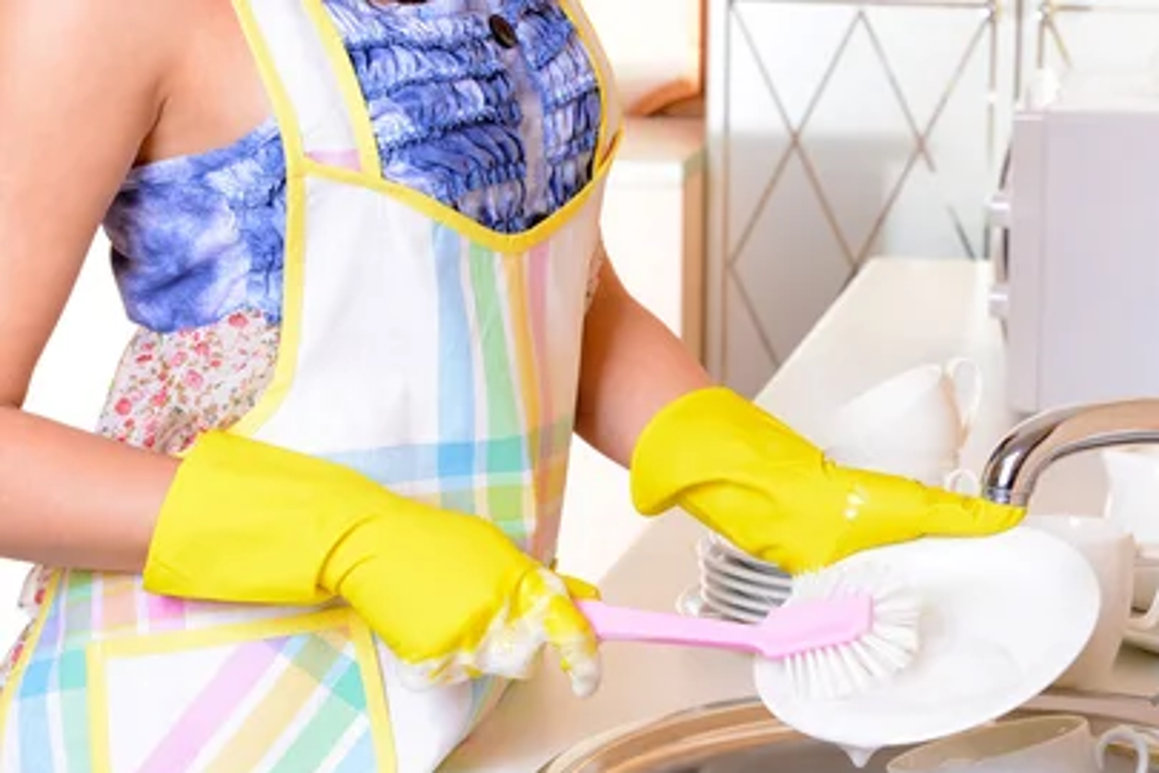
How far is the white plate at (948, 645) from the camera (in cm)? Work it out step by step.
Opposite edges: (757, 695), (1099, 584)
Real span: about 24.7 cm
Span in the image = sqrt((1099 - 757)^2 + (695 - 584)^2) = 360 px
Focal length: about 4120 px
Depth = focal length * real span / span in the image = 4120 * 24.7 / 360 = 282.7 cm
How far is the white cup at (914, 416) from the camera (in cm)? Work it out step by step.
Opposite edges: (835, 414), (979, 406)
Real span: about 12.0 cm
Span in the image = sqrt((979 - 835)^2 + (414 - 406)^2) = 144 px
Depth = focal length * real span / span in the image = 4120 * 12.0 / 144 = 343.3 cm
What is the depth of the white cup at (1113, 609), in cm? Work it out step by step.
Opposite edges: (1061, 514), (1094, 687)
Real span: about 13.5 cm
Span in the image = sqrt((1094 - 1061)^2 + (687 - 514)^2) = 176 px
Depth = focal length * real span / span in the image = 4120 * 13.5 / 176 = 316.0 cm
